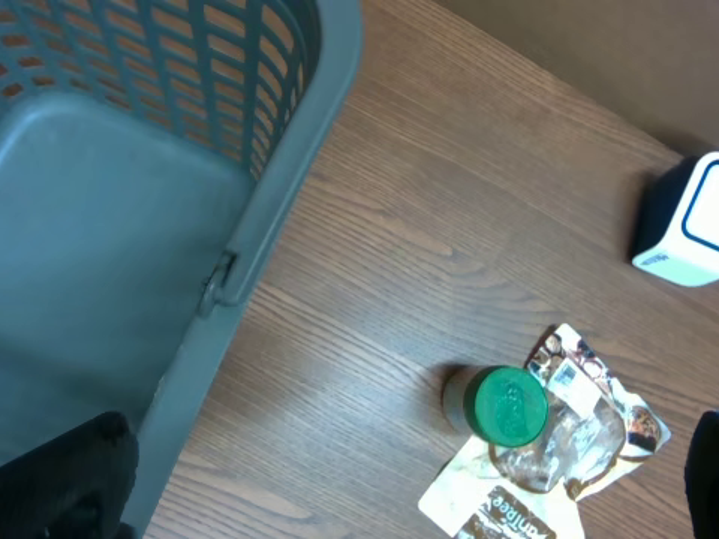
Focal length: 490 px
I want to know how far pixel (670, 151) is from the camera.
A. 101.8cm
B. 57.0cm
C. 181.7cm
B
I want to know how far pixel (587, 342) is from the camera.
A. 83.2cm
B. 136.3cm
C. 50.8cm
C
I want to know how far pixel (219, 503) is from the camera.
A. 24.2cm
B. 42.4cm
B
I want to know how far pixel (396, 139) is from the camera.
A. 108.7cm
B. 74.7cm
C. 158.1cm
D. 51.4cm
D
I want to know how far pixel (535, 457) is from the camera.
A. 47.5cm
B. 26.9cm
A
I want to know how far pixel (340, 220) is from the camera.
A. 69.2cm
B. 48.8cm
B
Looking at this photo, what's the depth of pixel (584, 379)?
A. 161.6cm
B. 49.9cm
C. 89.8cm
B
